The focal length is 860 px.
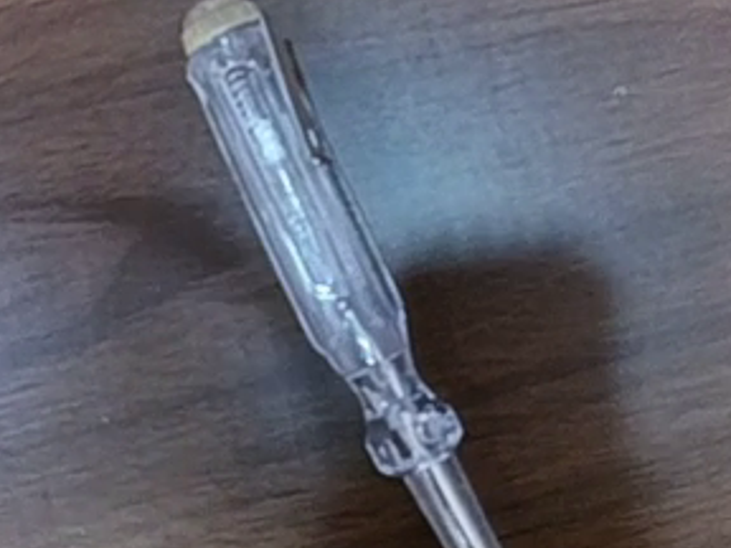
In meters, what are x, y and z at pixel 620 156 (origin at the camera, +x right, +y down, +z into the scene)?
(0.039, -0.018, 0.126)

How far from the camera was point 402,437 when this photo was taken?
121mm

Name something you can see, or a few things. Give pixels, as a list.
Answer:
- clear-handled screwdriver [326,242]

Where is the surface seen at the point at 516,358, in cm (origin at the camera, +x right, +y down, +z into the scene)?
(2.2, 1.3, 12.7)

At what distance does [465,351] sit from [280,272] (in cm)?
3.0

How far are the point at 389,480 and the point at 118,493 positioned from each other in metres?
0.044

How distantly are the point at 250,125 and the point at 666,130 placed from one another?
0.207ft

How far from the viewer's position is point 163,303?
0.437ft

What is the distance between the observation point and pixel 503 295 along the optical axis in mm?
128

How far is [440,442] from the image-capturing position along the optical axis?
121 millimetres

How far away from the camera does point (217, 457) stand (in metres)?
0.132

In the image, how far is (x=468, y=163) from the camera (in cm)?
12.9

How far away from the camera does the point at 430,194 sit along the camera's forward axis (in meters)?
0.129

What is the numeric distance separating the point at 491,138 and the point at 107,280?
0.064 metres

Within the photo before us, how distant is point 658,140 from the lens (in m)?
0.126
